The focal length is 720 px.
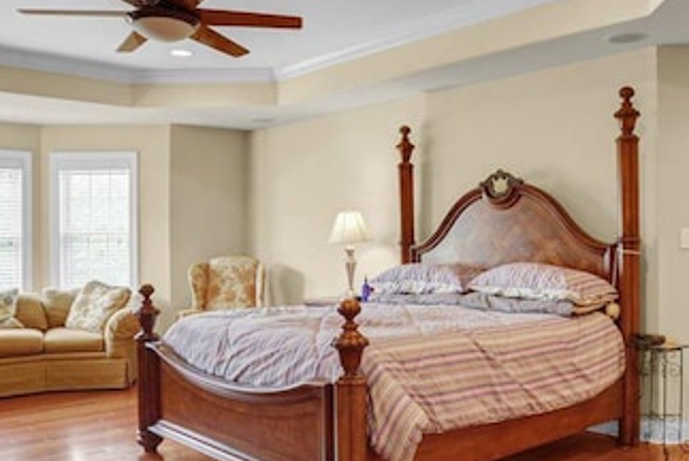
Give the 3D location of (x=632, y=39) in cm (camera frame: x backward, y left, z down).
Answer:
(-404, -168, -111)

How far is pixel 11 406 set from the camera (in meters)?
5.76

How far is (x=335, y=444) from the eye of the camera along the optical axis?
288cm

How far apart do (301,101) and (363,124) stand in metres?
0.56

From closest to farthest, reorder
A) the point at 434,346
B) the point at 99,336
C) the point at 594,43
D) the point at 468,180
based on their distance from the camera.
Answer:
the point at 434,346, the point at 594,43, the point at 468,180, the point at 99,336

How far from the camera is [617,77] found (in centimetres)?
435

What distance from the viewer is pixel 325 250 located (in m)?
6.67

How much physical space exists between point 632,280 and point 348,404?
2.12 m

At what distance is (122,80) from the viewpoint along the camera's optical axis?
21.1ft

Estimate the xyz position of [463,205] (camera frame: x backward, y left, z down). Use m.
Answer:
(-5.19, -0.88, -0.18)

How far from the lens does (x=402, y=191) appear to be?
5.59 meters

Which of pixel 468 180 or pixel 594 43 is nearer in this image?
pixel 594 43

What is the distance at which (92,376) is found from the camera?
6198mm

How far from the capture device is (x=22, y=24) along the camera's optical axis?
16.8 ft

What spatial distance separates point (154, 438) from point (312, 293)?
2702mm

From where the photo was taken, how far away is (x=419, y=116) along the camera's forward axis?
5.70 metres

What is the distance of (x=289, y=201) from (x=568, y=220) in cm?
328

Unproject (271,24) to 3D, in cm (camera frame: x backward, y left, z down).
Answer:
(-368, 35, -103)

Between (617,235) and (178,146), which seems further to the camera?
(178,146)

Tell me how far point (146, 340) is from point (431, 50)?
2609 millimetres

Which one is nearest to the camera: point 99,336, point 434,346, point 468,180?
point 434,346

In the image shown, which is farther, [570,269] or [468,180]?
[468,180]

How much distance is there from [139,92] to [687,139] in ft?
14.8
